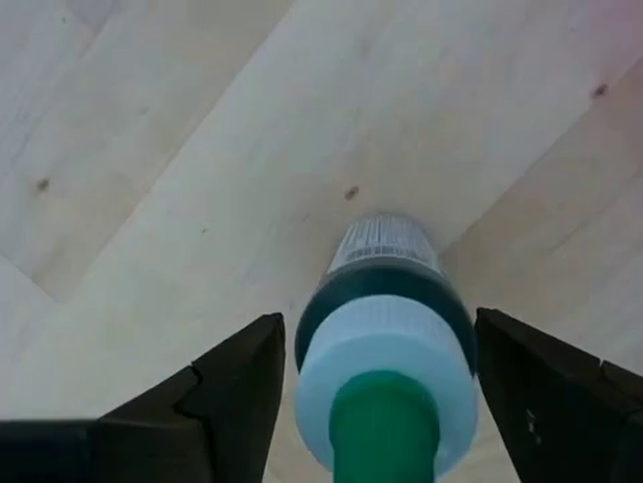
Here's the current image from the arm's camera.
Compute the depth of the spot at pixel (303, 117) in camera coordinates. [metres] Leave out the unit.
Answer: 0.15
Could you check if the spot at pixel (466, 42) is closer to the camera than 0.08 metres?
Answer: no
